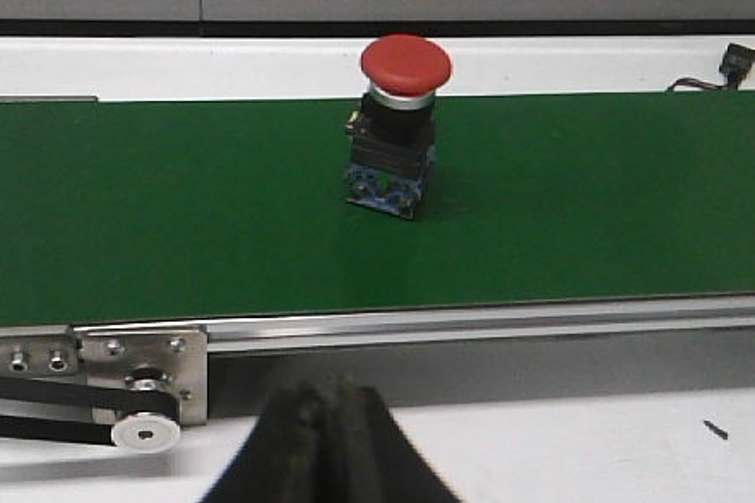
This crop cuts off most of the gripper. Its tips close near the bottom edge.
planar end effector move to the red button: Right by 3.9 cm / up by 2.2 cm.
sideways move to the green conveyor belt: Left by 11.4 cm.
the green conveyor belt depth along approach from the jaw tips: 26.7 cm.
